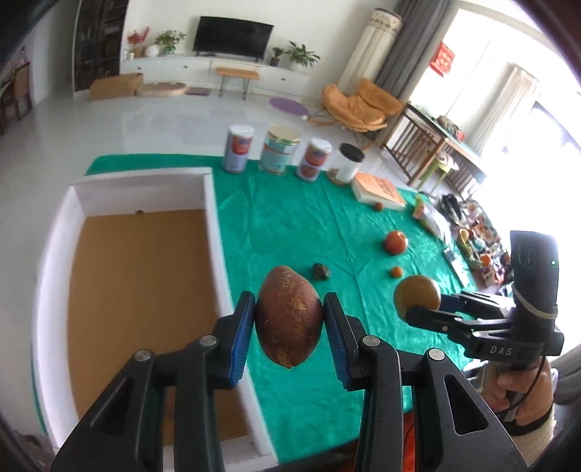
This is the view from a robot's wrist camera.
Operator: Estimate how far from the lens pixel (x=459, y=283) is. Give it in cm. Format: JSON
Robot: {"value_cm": 61.6}
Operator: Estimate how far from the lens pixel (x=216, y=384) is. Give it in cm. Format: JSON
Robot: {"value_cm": 6.1}
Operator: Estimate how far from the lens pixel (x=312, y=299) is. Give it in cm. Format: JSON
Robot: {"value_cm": 10.8}
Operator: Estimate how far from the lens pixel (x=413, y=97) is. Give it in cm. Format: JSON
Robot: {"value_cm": 189.0}
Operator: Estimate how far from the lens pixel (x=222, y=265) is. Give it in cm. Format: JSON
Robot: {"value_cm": 29.6}
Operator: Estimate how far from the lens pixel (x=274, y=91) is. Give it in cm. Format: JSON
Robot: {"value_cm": 228.8}
